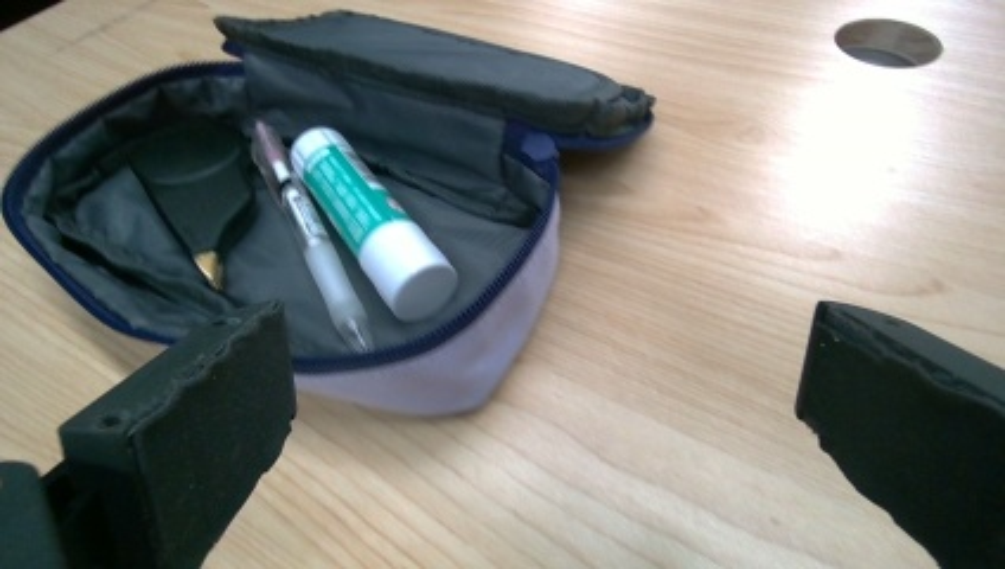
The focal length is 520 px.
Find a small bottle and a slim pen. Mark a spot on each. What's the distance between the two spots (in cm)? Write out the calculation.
Small bottle: pixel (408, 271), depth ≈ 16.9 cm
Slim pen: pixel (347, 314), depth ≈ 18.3 cm
Gap in the image plane ≈ 2.9 cm
Depth gap = 18.3 − 16.9 = 1.4 cm
Distance = √(gap in the image plane² + depth gap²) = √(2.9² + 1.4²) = 3.2 cm
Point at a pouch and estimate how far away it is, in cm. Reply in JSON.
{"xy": [458, 112], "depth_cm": 19.4}
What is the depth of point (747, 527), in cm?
14.3
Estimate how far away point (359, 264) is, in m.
0.201
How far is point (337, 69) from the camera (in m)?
0.218
